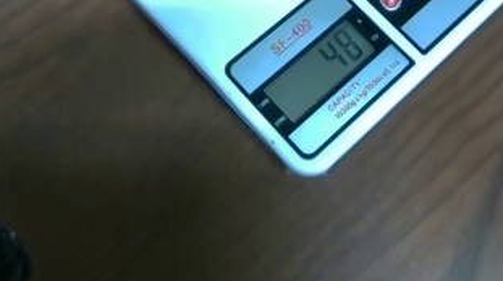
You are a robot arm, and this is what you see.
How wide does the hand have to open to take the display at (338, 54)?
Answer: About 2.1 cm
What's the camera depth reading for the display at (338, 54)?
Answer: About 23.5 cm
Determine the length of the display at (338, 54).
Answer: About 5.1 cm
